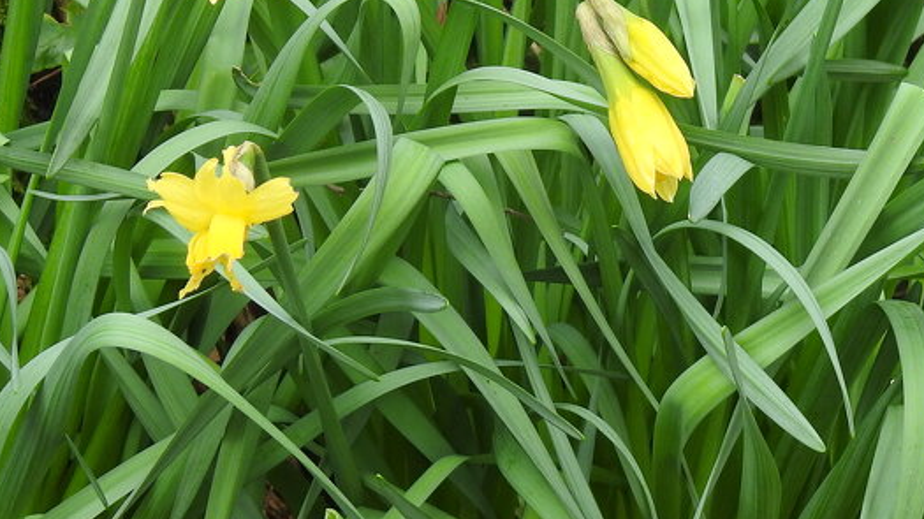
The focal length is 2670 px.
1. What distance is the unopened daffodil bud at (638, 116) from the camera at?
617 millimetres or so.
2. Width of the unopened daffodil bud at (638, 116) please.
Looks like 15 millimetres.
